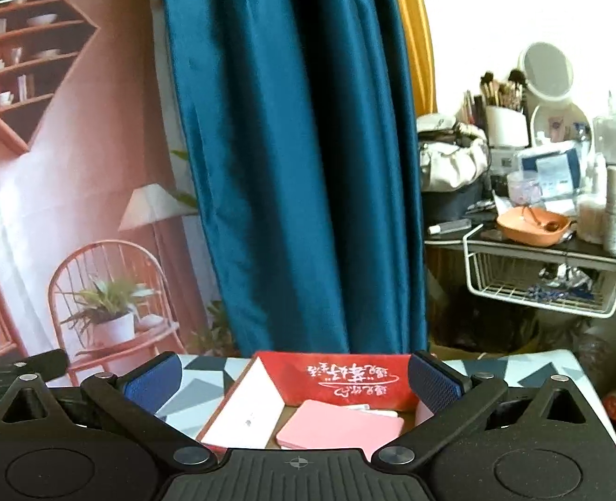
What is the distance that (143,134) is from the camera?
0.980 m

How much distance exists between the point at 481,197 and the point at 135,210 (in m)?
1.003

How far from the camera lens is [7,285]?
724 millimetres

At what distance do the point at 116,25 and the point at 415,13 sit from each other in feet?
3.099

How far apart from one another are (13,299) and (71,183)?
1.276ft

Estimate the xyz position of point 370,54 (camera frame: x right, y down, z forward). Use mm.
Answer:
(114, -351, 548)

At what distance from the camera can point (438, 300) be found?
1.065m

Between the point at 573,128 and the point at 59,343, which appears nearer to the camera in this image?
the point at 573,128

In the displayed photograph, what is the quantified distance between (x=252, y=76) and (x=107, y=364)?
97.6 centimetres

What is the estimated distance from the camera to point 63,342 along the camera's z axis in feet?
2.808

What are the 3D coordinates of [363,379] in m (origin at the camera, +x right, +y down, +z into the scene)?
(0.091, 0.210, 0.538)

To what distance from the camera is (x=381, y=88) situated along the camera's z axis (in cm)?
56.7

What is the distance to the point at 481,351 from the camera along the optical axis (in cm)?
86.5

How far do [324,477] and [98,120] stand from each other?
112.9 cm

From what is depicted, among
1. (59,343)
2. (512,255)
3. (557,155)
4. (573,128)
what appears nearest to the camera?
(512,255)

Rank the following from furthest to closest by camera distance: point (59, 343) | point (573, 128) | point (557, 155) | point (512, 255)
point (59, 343) > point (573, 128) > point (557, 155) > point (512, 255)

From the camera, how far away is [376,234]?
2.065ft

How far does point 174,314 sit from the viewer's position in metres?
1.119

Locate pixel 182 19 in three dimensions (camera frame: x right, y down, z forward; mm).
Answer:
(-208, -400, 473)

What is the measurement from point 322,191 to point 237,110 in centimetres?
20.1

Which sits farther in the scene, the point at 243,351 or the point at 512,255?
the point at 243,351

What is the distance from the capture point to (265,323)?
748 millimetres
